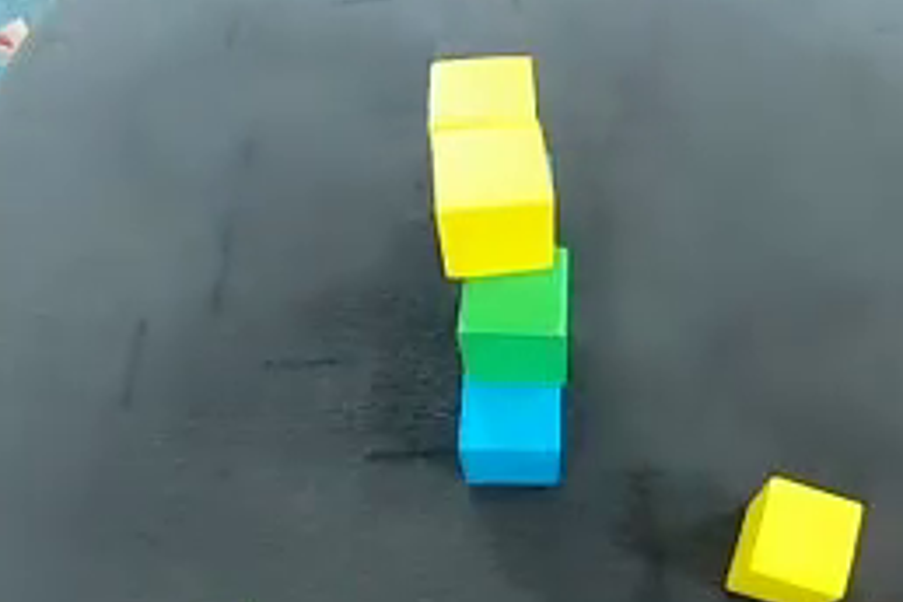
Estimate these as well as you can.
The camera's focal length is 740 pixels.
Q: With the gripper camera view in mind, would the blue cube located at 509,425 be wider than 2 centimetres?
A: Yep.
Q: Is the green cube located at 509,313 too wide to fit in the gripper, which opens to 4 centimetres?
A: Nope.
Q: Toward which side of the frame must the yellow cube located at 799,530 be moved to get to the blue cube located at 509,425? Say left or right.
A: Left.
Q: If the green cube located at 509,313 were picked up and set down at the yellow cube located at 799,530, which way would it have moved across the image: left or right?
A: Right.
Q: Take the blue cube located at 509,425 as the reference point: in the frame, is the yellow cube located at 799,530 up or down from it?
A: Down.
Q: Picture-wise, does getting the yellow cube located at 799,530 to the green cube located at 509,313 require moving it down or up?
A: Up.
